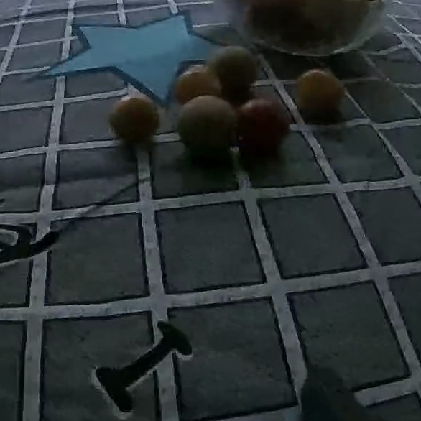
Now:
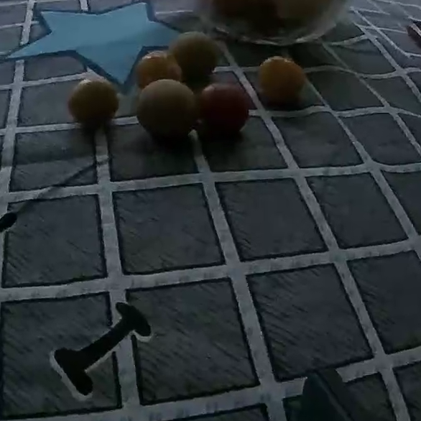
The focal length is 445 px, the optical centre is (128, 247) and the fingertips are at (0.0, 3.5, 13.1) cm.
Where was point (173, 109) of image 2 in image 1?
[214, 126]
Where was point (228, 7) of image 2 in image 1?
[266, 20]
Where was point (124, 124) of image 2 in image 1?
[165, 141]
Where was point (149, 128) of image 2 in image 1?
[189, 145]
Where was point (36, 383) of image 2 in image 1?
[76, 400]
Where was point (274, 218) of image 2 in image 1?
[314, 234]
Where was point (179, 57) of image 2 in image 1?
[219, 72]
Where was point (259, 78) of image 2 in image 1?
[299, 91]
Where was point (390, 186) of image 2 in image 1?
out of view
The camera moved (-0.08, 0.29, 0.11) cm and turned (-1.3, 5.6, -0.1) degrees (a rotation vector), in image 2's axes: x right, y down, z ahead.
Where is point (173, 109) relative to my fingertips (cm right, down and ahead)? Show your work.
In image 1: (214, 126)
Lens distortion: small
With the camera's turn undone = (214, 126) rotated by (1.3, -5.6, 0.1) degrees = (170, 117)
Disparity in y = 117 - 109 = 8 px, too small to triangulate
Depth: about 17.2 cm
Right of the camera: about 1.8 cm
Down from the camera: about -5.5 cm
From the fingertips = (right, down, depth) - fingertips = (1.8, -5.5, 17.2) - (0.0, 3.5, 13.1) = (1.8, -9.0, 4.1) cm
Would the fingertips close on that exact spot? no
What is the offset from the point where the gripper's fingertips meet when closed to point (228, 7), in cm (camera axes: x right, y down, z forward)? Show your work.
In image 1: (266, 20)
Lens distortion: too large to triangulate
Depth: about 23.4 cm
Right of the camera: about 6.0 cm
Down from the camera: about -14.4 cm
From the fingertips = (right, down, depth) - fingertips = (6.0, -14.4, 23.4) - (0.0, 3.5, 13.1) = (6.0, -17.9, 10.3) cm
Would the fingertips close on that exact spot? no
